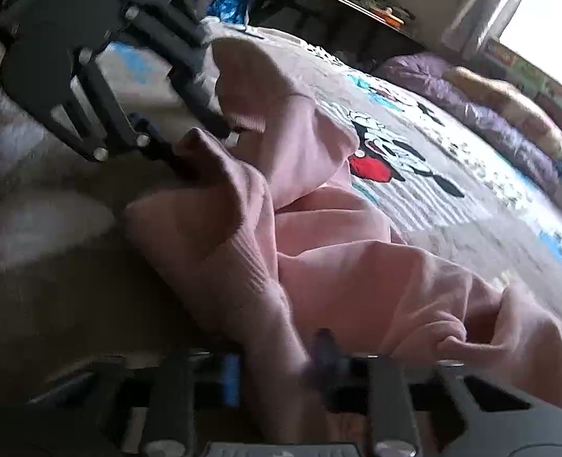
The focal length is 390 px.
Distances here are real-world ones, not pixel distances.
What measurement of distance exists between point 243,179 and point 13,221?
133 millimetres

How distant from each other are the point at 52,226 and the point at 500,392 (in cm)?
21.3

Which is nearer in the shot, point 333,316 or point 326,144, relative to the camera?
point 333,316

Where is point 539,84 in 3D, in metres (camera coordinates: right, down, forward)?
(1.144, -0.648, 1.374)

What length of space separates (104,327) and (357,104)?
25.24 inches

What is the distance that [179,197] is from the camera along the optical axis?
0.16 meters

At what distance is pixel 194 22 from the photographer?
21.8 cm

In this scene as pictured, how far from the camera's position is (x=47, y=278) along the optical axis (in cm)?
16.4

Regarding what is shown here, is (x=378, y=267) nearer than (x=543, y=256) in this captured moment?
Yes

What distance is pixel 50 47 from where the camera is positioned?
15.2cm

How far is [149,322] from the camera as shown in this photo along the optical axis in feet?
0.56

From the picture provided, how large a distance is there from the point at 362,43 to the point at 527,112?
3.815 ft

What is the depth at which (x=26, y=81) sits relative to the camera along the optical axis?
5.90 inches

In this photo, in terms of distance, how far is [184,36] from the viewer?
215 mm

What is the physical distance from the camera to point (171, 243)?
0.517ft

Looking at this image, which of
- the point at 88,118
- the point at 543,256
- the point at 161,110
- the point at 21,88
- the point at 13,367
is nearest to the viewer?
the point at 13,367

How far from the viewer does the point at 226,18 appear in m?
1.34

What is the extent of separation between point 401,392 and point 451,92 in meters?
1.51

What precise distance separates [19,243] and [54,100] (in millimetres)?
76

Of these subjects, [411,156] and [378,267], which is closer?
[378,267]

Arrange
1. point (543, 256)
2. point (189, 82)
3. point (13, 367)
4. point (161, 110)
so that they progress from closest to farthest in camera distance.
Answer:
1. point (13, 367)
2. point (189, 82)
3. point (161, 110)
4. point (543, 256)

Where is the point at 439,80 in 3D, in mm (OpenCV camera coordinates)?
(628, -592, 1384)

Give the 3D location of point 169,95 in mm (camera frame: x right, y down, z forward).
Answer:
(-111, -135, 368)
